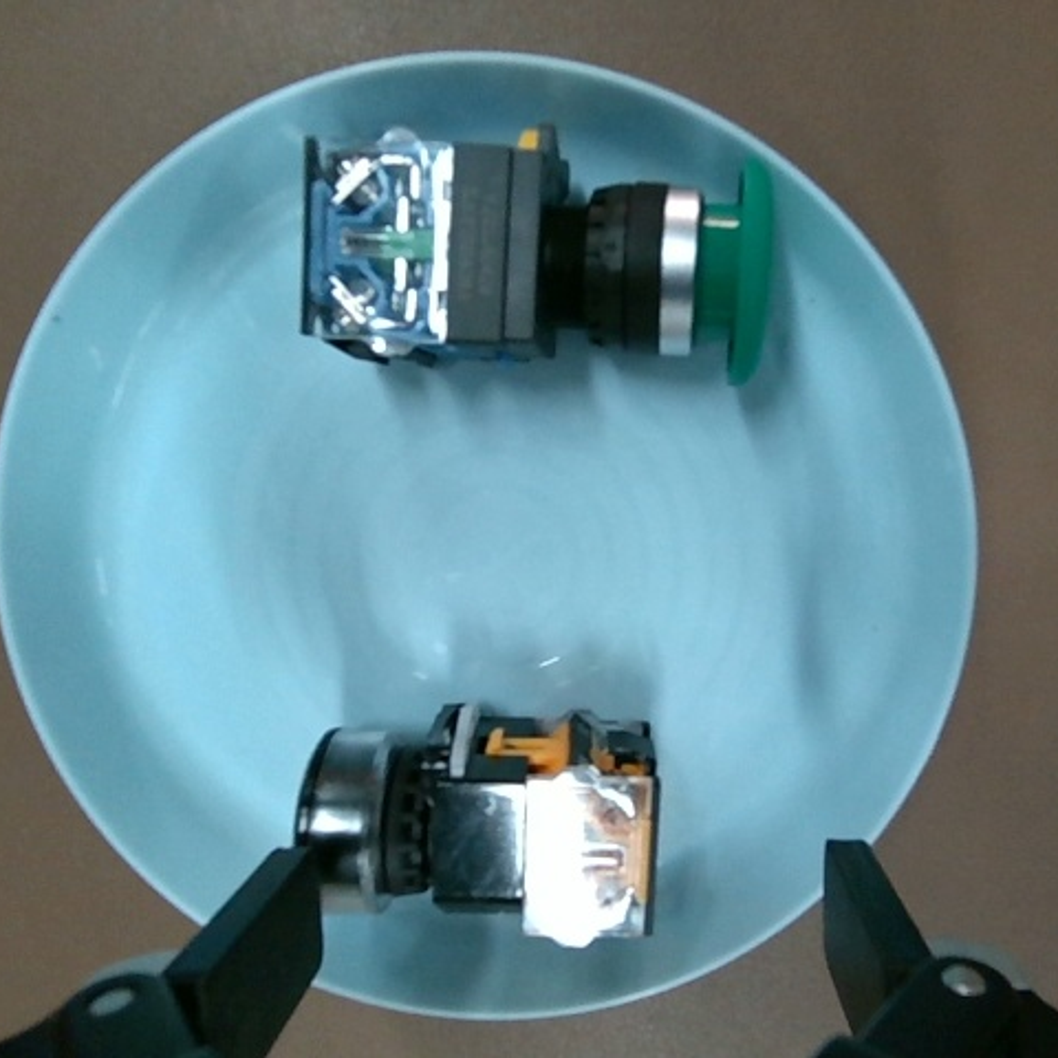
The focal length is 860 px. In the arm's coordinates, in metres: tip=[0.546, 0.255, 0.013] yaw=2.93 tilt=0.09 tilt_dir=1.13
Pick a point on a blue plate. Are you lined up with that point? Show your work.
Blue plate: at (117, 417)
Where the gripper would land: (577, 861)
Gap right in the picture ≈ -0.091 m
Gap up in the picture ≈ 0.086 m
Picture right, in the arm's axes = (cos(yaw), sin(yaw)) = (cos(2.93), sin(2.93)) = (-0.978, 0.210)
Picture up, in the arm's axes = (-sin(yaw), cos(yaw)) = (-0.210, -0.978)
Move = gap right · picture right + gap up · picture up = -0.091 · (-0.978, 0.210) + 0.086 · (-0.210, -0.978) = (0.071, -0.103) m
Goal = tip + move = (0.546, 0.255) + (0.071, -0.103) = (0.617, 0.152) m
Distance to move = √(0.071² + (-0.103)²) = 0.125 m
Lined up (within 0.02 m)? 0.125 ≥ 0.02, so no
